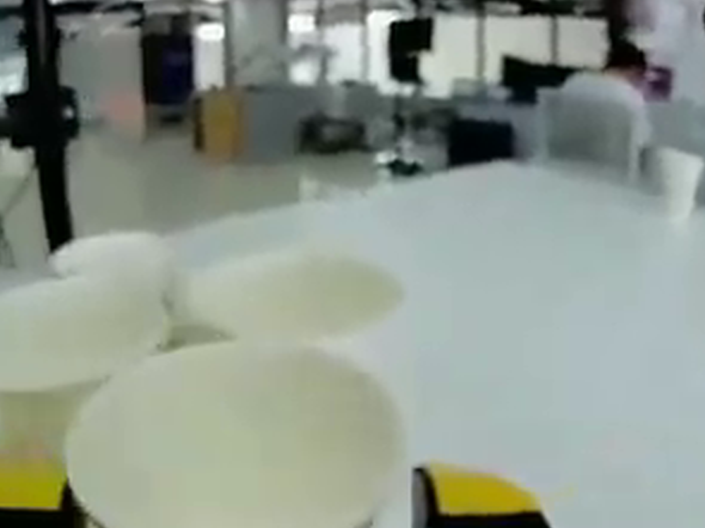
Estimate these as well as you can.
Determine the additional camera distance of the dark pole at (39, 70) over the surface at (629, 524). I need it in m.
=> about 0.29 m
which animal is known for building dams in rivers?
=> the beaver
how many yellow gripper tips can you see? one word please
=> two
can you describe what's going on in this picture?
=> a gripper with yellow and black tips is over a white table, close to a cluster of pale round cups or bowls. behind it is a blurry room that looks like an office or lab, with someone sitting in a chair near the far side of the table. another white cup-like thing stands on the table off to the right.
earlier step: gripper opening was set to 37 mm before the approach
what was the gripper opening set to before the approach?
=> 37 mm
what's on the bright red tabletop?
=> the tabletop is white, not red; there are pale cups or bowls on it
